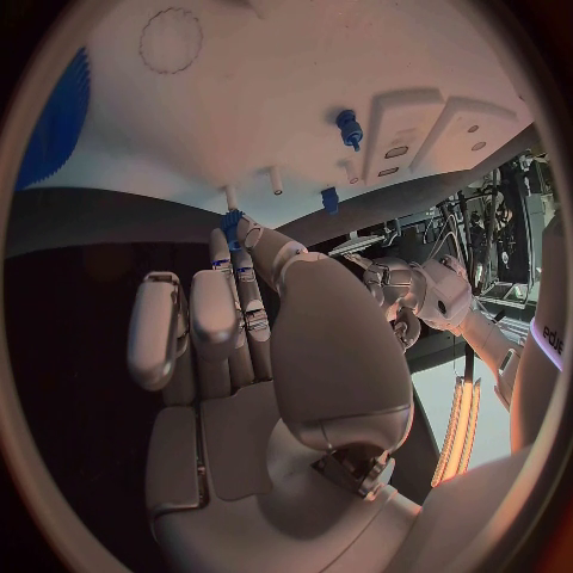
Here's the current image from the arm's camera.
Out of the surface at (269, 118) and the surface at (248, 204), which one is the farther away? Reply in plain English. The surface at (248, 204), I'd say.
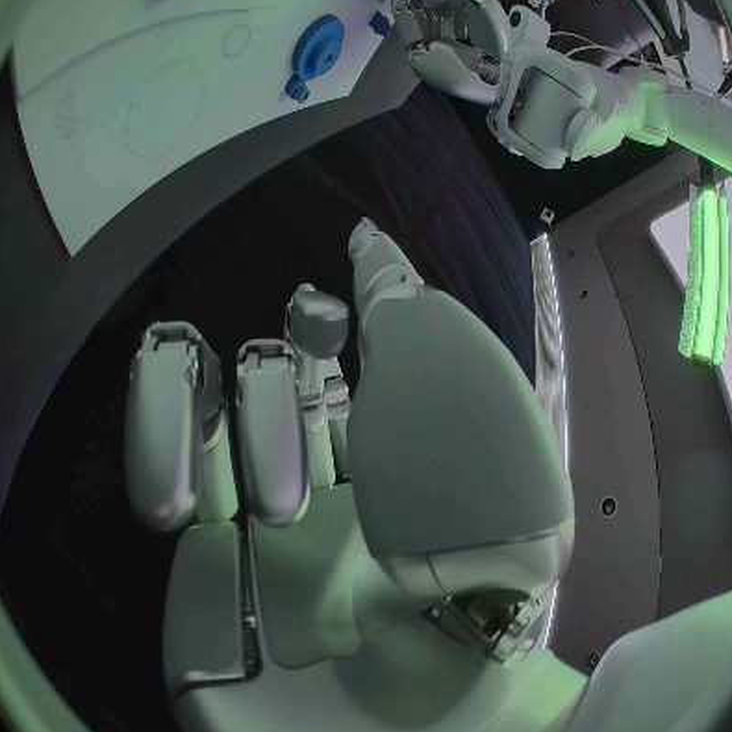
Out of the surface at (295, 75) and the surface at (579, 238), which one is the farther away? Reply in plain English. The surface at (579, 238), I'd say.
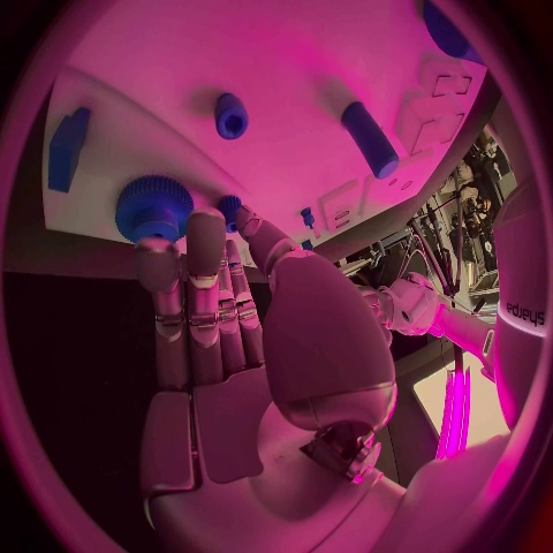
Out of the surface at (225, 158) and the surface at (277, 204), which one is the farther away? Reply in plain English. The surface at (277, 204), I'd say.
